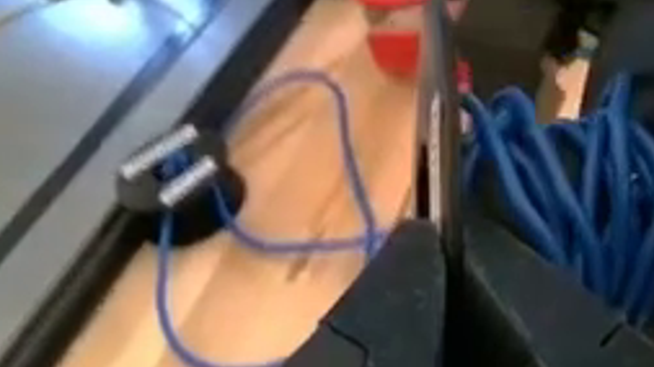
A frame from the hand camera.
To fix the centring error on the black disc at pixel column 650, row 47, should the camera be rotated right or left?
A. right
B. left
Answer: A.
Hit the black disc from its left side, as seen in the image: would it move toward the picture's middle?
A. yes
B. no
Answer: B.
